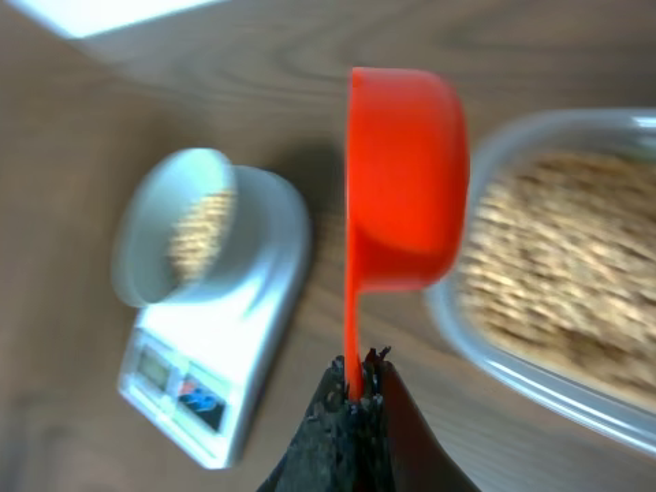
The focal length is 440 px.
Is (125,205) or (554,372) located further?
(125,205)

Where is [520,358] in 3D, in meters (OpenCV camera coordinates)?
(0.079, 0.046, 0.177)

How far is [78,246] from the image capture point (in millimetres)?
605

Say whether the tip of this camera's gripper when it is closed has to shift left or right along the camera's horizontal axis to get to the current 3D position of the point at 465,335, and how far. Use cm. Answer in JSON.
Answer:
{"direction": "right", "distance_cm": 5.4}

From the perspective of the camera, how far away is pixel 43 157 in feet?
2.669

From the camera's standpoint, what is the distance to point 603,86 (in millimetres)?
254

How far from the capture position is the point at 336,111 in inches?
15.25

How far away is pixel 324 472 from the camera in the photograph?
0.200 ft

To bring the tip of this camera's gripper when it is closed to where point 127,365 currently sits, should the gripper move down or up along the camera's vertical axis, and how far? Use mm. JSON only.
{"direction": "down", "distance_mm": 84}

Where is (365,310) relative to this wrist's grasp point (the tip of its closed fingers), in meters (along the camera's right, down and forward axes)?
(0.022, 0.010, 0.207)

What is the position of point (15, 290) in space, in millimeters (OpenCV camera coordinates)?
(-467, 67, 681)

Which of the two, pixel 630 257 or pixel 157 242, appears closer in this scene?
pixel 630 257

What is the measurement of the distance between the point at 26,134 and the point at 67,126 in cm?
20.0

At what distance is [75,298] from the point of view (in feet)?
1.834

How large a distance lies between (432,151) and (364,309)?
8.44 inches

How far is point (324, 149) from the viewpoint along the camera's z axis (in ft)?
1.245

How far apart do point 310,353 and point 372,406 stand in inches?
9.70

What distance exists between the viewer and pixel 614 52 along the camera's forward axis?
0.257 m

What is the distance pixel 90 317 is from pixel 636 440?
536 mm

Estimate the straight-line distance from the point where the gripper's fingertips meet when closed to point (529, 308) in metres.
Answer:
0.126

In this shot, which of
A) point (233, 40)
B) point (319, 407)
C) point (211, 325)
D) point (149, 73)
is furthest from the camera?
point (149, 73)

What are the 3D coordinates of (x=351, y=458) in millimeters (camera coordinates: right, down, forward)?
(4, 31, 64)

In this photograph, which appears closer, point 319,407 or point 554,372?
point 319,407

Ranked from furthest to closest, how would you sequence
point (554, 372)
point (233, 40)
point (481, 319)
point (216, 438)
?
point (233, 40), point (216, 438), point (481, 319), point (554, 372)

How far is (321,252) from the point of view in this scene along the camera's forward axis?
34.3 centimetres

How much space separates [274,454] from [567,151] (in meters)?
0.263

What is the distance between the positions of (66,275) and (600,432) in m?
0.616
